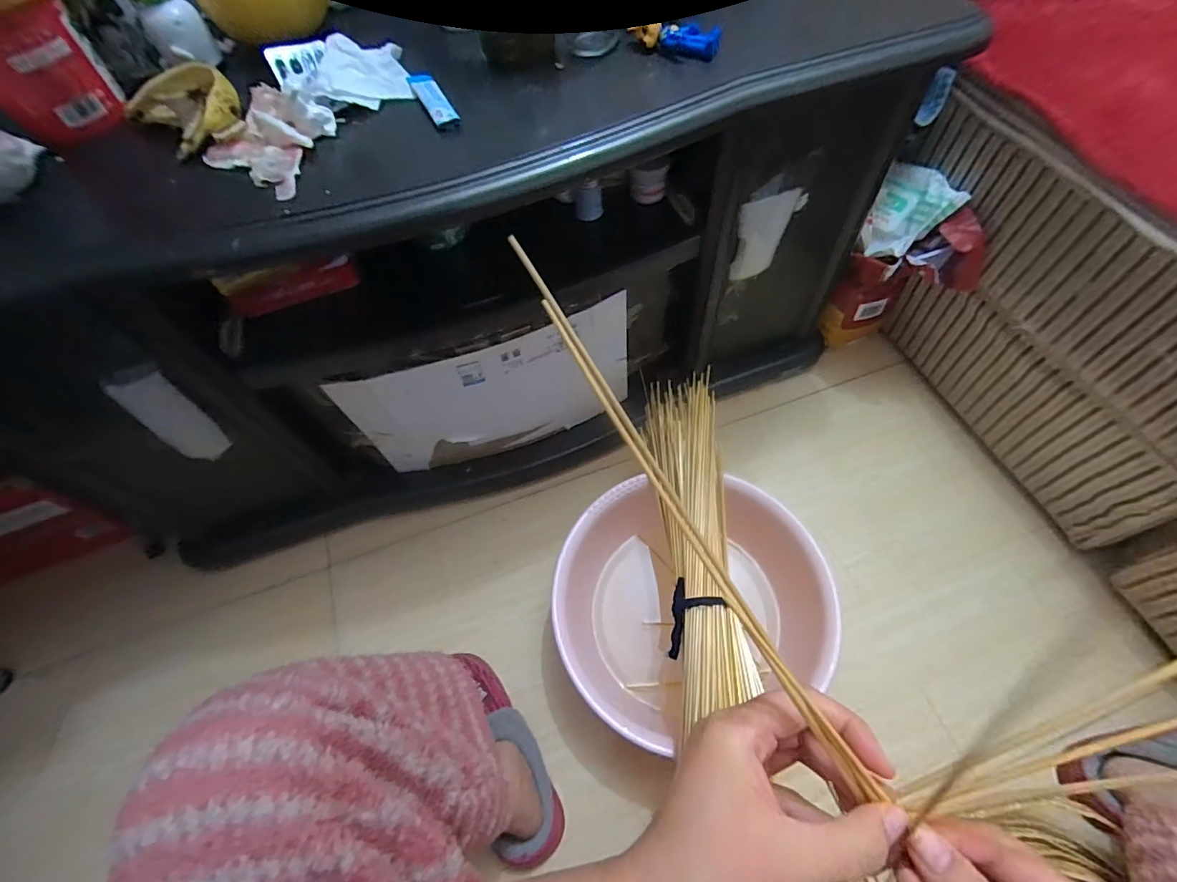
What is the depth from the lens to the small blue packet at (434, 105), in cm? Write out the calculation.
Edge pixels: (415, 73), (451, 127)
True size across the line of sight ≈ 6.2 cm
Apparent size = √((451 - 415)² + (127 - 73)²) = 65 px
Focal length ≈ 510 px
Distance from the camera = focal length · true size / apparent size = 510 · 6.2 / 65 = 48.6 cm
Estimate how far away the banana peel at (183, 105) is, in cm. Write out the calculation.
Edge pixels: (130, 120), (224, 75)
True size across the line of sight ≈ 9.8 cm
Apparent size = √((224 - 130)² + (120 - 75)²) = 104 px
Distance from the camera = focal length · true size / apparent size = 510 · 9.8 / 104 = 48.1 cm
